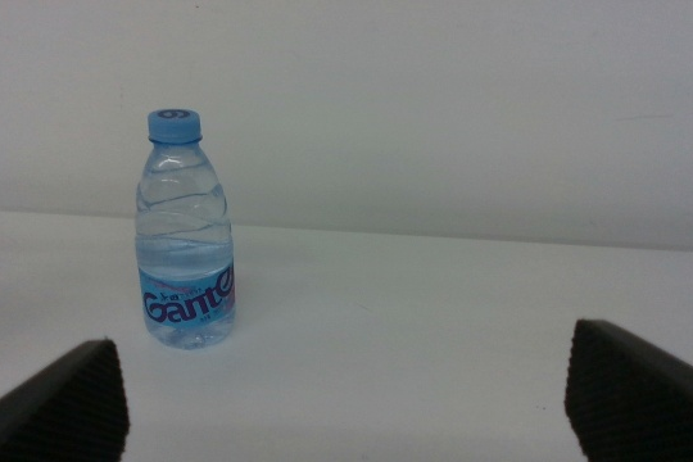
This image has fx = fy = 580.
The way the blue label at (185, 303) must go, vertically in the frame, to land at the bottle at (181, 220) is up.
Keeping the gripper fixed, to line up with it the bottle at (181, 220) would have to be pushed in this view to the right.
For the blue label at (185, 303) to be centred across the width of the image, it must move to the right.
